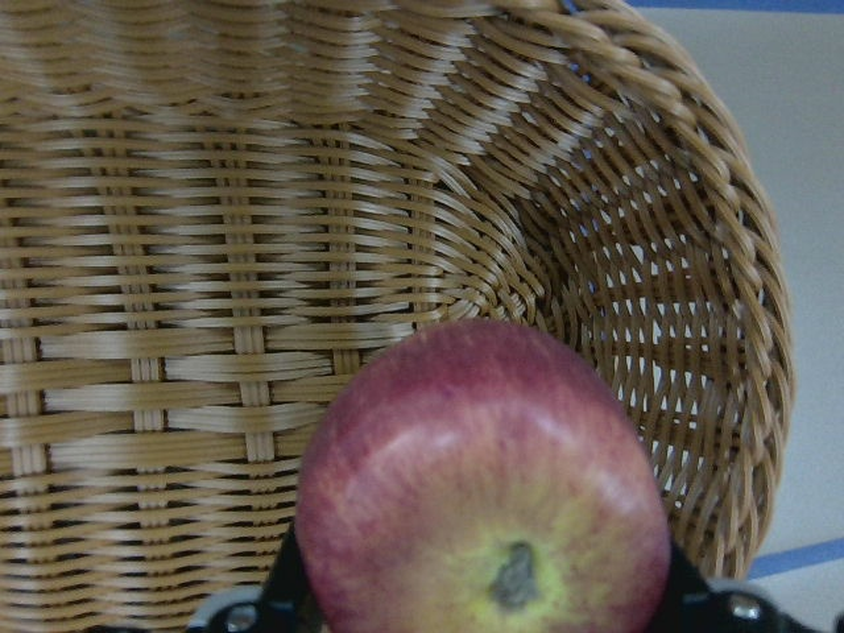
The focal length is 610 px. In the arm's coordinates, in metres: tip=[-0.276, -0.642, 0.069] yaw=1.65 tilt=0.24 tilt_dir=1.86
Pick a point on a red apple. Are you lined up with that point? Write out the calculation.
Red apple: pixel (480, 488)
Where the gripper would land: (419, 470)
Offset right in the picture ≈ -0.014 m (measured in the arm's xy plane; from this camera angle, the point appears right of the landing spot)
Offset up in the picture ≈ 0.032 m (measured in the arm's xy plane; from this camera angle, the point appears below the landing spot)
Picture right, in the arm's axes = (cos(yaw), sin(yaw)) = (cos(1.65), sin(1.65)) = (-0.079, 0.997)
Picture up, in the arm's axes = (-sin(yaw), cos(yaw)) = (-0.997, -0.079)
Move = offset right * picture right + offset up * picture up = -0.014 * (-0.079, 0.997) + 0.032 * (-0.997, -0.079) = (-0.031, -0.016) m
New position = tip + move = (-0.276, -0.642) + (-0.031, -0.016) = (-0.307, -0.658) m
Length of the move = sqrt((-0.031)^2 + (-0.016)^2) = 0.035 m
Lined up (within 0.02 m)? 0.035 >= 0.02, so no
